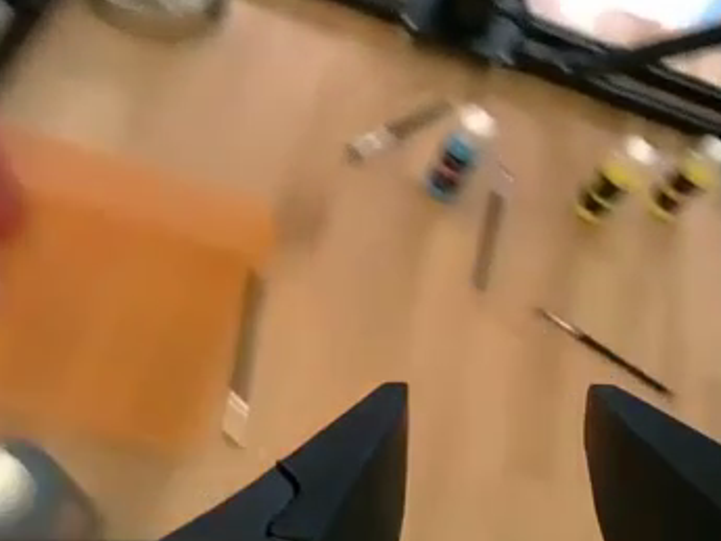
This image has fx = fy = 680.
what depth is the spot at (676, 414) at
58.1 cm.

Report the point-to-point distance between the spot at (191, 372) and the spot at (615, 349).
36.9 cm.

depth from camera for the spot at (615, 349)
60.0 cm.

